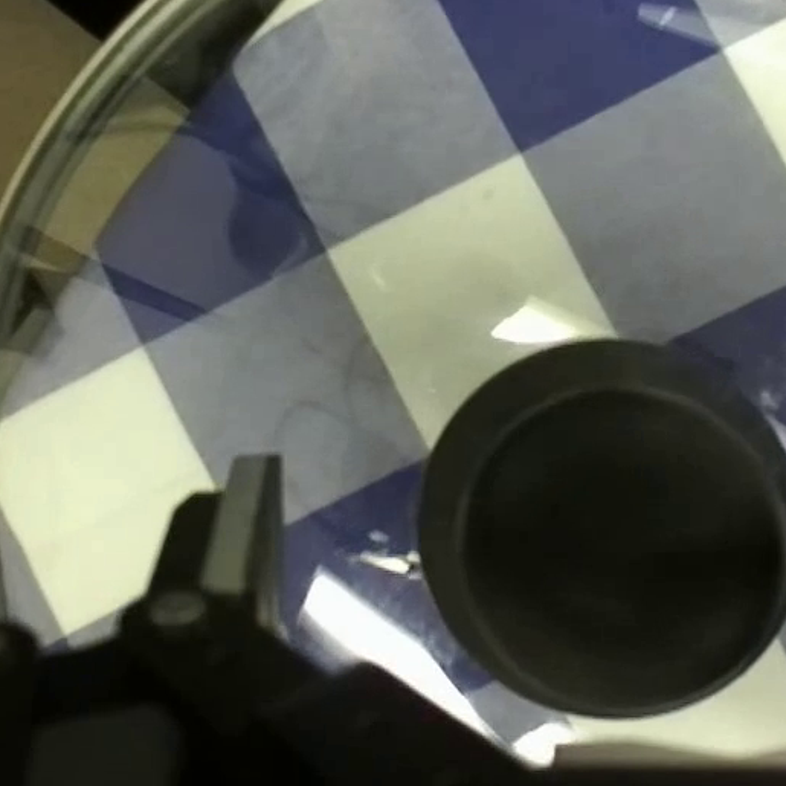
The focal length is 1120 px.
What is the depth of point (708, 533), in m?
0.159
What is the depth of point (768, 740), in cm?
20.8
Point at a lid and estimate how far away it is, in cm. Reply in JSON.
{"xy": [687, 89], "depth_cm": 20.7}
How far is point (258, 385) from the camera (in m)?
0.223
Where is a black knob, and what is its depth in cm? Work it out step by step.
Pixel: (612, 539)
Endpoints: (582, 342), (635, 715)
Span in the image = √((635 - 582)² + (715 - 342)²) = 377 px
Actual span ≈ 5.5 cm
Distance = focal length · actual span / span in the image = 1120 · 5.5 / 377 = 16.3 cm
